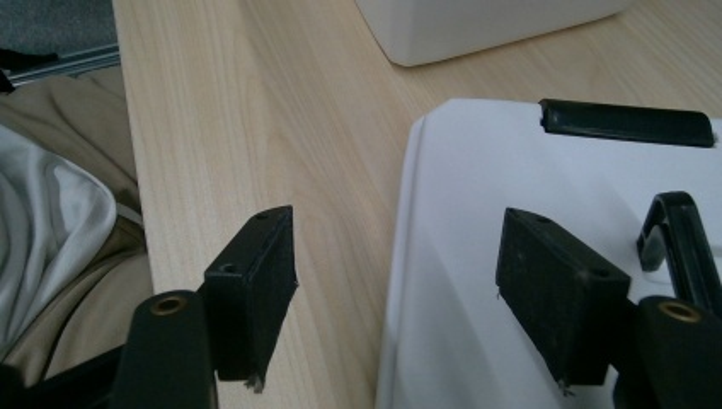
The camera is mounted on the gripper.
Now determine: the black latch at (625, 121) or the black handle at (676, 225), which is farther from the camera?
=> The black latch.
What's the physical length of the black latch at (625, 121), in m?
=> About 0.068 meters.
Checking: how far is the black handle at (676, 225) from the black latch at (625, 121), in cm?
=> About 8.8 centimeters.
